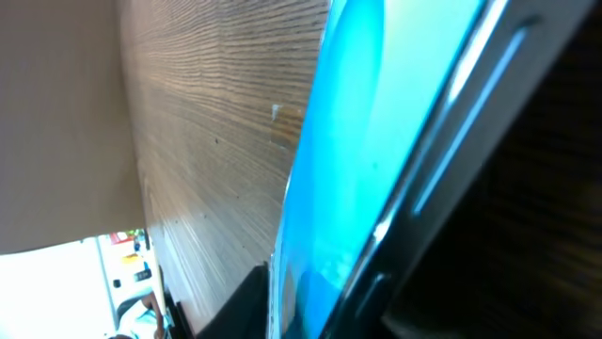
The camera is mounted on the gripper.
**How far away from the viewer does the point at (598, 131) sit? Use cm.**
About 4.6cm.

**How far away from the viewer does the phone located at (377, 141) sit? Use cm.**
About 6.4cm.

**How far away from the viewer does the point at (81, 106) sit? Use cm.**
About 69.2cm.

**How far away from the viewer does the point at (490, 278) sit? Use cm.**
About 6.4cm.

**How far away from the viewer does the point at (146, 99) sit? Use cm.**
About 44.5cm.

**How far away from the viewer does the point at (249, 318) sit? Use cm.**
About 6.5cm.

